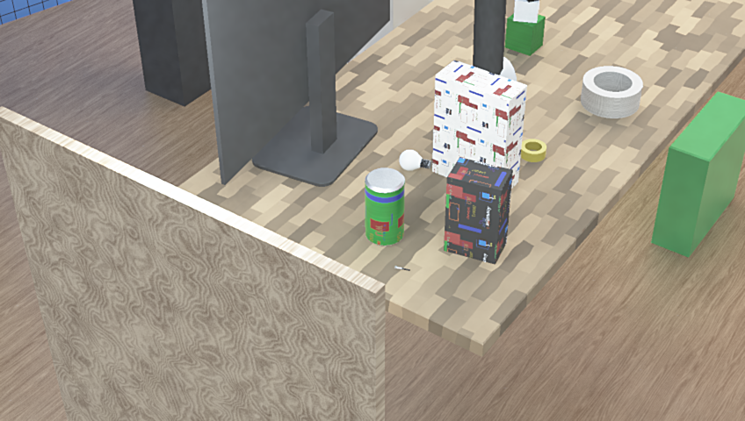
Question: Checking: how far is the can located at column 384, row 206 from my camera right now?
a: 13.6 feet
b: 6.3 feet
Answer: b

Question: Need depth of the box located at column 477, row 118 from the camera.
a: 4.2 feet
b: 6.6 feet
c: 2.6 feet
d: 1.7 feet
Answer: b

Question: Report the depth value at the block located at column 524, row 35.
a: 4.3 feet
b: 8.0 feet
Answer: b

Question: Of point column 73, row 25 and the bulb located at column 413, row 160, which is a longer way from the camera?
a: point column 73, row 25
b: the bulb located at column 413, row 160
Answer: a

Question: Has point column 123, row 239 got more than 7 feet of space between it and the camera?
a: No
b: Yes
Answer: a

